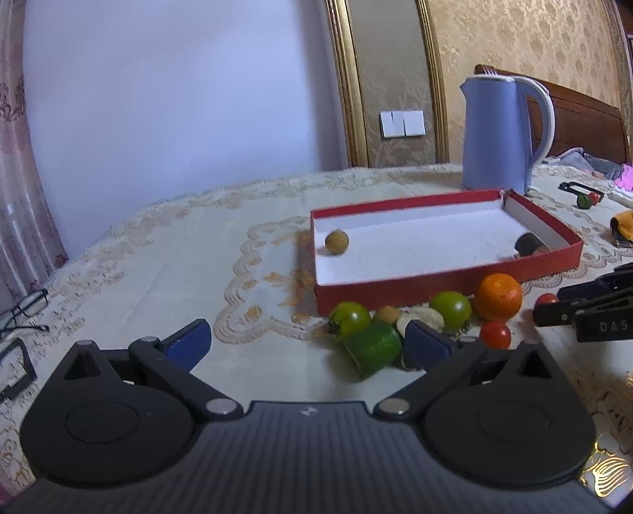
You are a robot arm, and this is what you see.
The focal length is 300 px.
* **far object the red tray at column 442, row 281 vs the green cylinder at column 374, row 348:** The red tray.
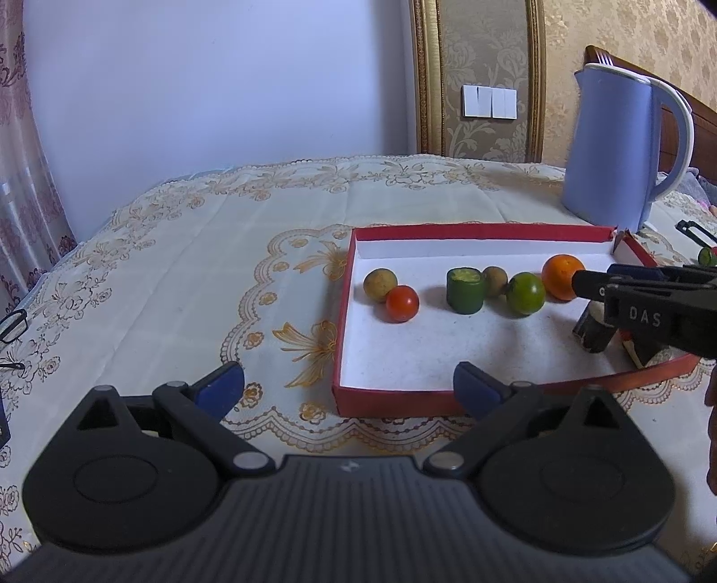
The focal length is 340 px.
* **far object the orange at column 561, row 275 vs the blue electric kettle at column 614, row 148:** The blue electric kettle.
